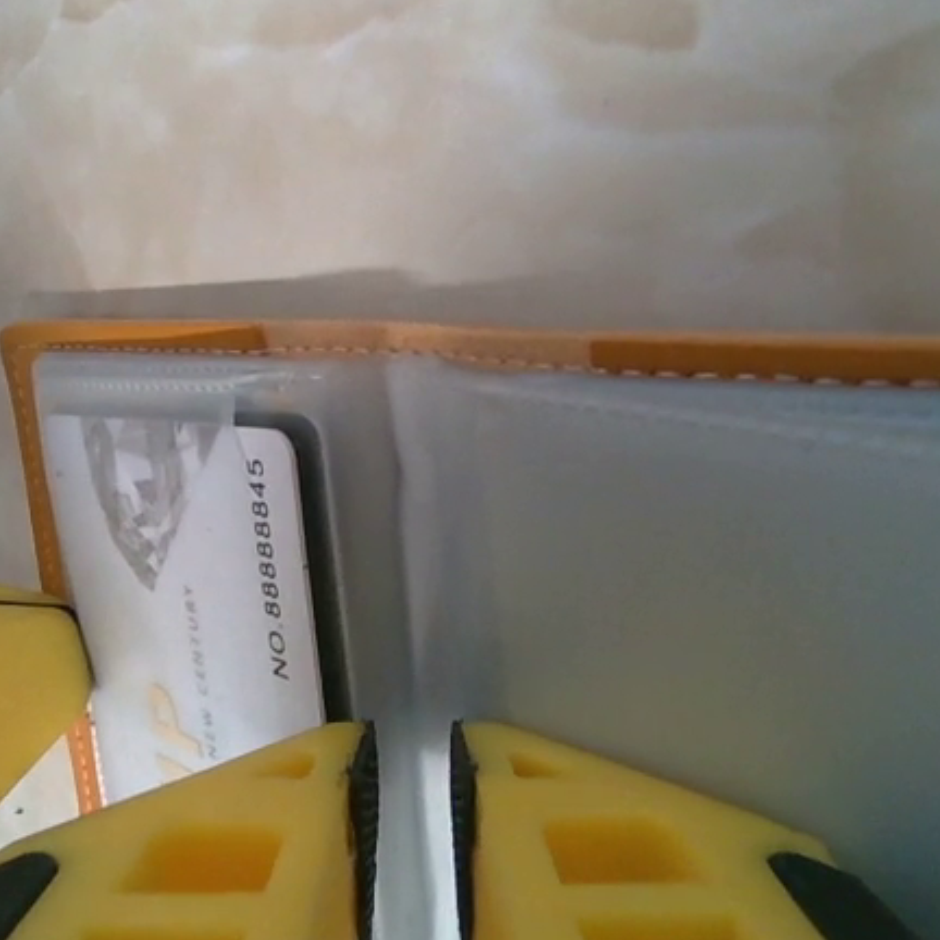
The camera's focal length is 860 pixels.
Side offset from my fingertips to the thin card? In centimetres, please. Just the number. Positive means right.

-2.9

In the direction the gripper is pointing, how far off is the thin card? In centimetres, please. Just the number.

2.3

